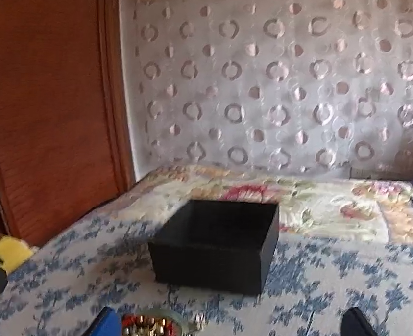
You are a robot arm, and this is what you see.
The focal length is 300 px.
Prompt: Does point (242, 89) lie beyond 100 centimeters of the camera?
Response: yes

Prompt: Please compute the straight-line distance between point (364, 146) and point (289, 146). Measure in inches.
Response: About 21.8 inches.

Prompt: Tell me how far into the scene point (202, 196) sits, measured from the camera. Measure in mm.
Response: Roughly 1380 millimeters from the viewpoint.

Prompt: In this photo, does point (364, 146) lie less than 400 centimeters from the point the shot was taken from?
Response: yes

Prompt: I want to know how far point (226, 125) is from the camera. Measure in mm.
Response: Point (226, 125) sits about 2236 millimeters away.

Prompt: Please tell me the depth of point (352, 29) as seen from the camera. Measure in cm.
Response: 175.5 centimeters or so.

